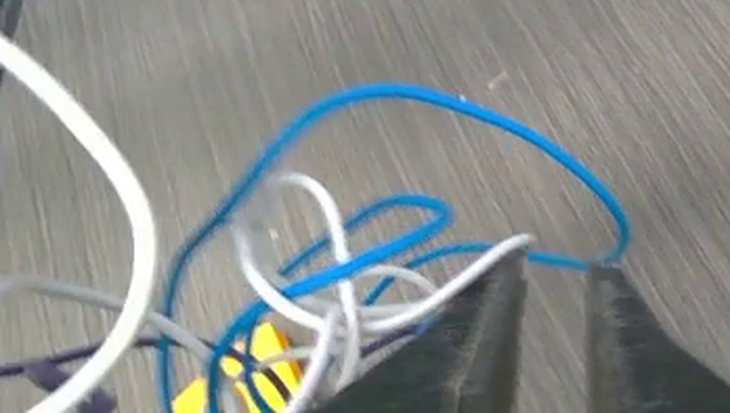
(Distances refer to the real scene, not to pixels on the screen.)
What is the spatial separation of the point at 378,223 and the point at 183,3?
0.18 m

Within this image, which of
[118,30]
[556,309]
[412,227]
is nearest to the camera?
[556,309]

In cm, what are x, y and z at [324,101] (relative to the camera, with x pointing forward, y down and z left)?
(42.6, -4.8, 1.6)

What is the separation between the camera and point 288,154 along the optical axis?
0.43 meters

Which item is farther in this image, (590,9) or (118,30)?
(118,30)

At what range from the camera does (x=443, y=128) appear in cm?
40.8

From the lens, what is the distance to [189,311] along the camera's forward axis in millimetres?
406

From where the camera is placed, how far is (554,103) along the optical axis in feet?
1.30

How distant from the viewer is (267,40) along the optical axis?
46.6cm

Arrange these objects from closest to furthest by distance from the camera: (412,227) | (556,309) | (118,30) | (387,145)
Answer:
(556,309), (412,227), (387,145), (118,30)

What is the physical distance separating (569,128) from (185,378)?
0.619ft

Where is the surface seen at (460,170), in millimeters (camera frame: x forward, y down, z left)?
(395, -15, -42)

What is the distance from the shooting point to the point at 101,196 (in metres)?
0.45

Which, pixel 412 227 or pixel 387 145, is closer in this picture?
pixel 412 227

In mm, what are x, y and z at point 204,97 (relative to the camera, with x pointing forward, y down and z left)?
(462, -53, 74)

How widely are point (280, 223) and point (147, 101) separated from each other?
0.11 m

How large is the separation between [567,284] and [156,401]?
171 mm

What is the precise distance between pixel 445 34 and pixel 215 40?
11.9cm

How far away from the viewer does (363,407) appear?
88 mm

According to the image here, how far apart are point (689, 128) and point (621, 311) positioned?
0.28 metres

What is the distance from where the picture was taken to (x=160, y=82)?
0.47m

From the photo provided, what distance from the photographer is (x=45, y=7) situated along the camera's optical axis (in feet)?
1.73
